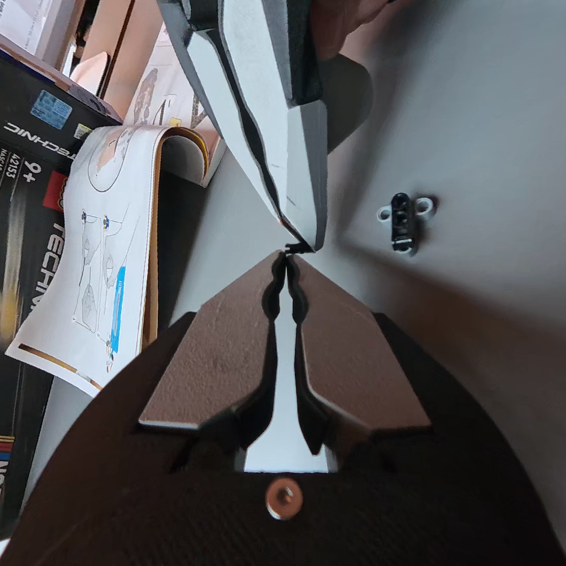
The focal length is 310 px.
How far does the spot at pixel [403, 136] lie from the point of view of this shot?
0.148 metres
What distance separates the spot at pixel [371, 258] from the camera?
0.145 metres
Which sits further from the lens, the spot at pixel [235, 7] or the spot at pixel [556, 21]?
The spot at pixel [556, 21]
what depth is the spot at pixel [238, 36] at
0.104 metres
